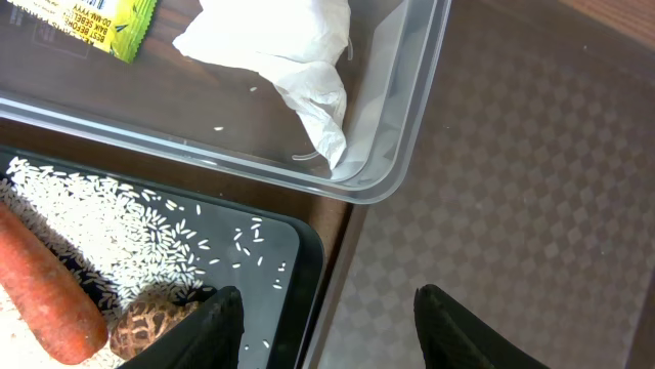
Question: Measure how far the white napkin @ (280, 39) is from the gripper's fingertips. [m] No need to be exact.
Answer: 0.17 m

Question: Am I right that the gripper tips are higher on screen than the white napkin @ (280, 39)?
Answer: no

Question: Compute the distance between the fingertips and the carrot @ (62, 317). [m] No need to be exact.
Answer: 0.17 m

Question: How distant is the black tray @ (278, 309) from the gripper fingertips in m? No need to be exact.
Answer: 0.15 m

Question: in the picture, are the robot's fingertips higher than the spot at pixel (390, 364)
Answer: yes

